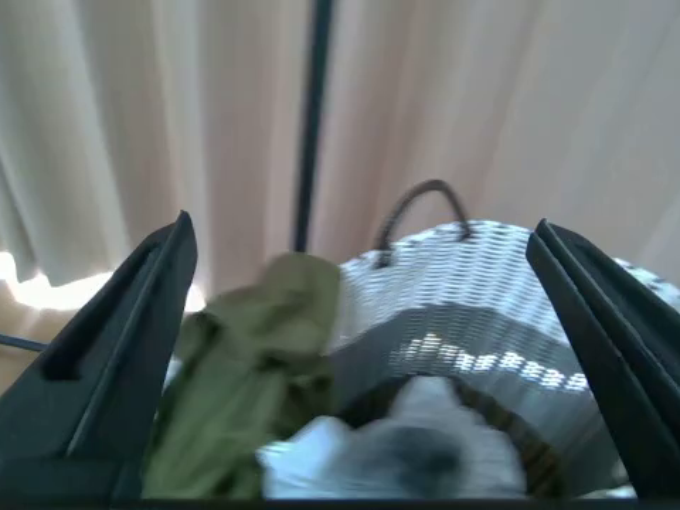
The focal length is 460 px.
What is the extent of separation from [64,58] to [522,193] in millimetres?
757

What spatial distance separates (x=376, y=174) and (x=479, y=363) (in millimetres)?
346

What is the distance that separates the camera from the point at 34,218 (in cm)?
84.5

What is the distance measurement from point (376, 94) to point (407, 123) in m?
0.070

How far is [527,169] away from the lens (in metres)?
0.776

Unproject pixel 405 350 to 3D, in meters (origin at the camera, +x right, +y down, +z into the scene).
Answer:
(0.104, 0.149, 0.720)

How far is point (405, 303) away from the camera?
64.4 cm

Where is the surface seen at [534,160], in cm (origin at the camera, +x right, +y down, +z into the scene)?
(32.4, -15.6, 76.5)

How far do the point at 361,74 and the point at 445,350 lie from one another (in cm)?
43.9

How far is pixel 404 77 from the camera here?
0.668 m

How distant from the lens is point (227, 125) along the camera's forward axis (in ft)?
2.362

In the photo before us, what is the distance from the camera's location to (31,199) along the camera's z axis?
2.681 ft

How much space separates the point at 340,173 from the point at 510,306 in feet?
1.108

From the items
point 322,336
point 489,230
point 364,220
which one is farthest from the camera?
point 364,220

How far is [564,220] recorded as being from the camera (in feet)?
2.719

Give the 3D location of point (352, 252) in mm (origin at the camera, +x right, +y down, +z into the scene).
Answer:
(25, -4, 875)

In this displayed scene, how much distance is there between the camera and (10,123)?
725mm

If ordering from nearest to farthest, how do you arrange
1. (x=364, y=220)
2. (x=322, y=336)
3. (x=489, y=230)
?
(x=322, y=336)
(x=489, y=230)
(x=364, y=220)

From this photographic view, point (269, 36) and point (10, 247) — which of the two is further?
point (10, 247)

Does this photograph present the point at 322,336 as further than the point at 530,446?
No

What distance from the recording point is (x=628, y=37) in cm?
64.5

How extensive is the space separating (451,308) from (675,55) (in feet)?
1.586

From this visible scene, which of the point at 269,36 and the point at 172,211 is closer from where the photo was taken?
the point at 269,36
